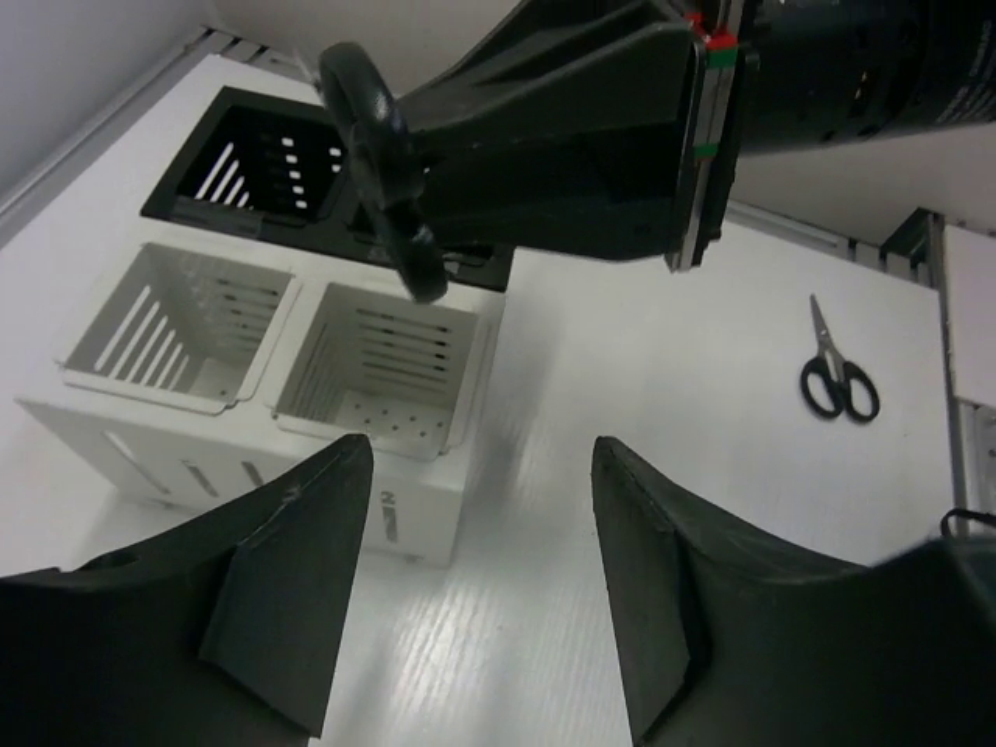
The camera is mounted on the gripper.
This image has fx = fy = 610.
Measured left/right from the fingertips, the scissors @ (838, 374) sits 10.3 inches right.
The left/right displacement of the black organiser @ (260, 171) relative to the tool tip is 5.7 inches left.
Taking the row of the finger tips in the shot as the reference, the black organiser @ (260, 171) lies above it.
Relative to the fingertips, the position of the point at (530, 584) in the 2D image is lower.
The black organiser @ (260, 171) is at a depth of 14.9 inches.
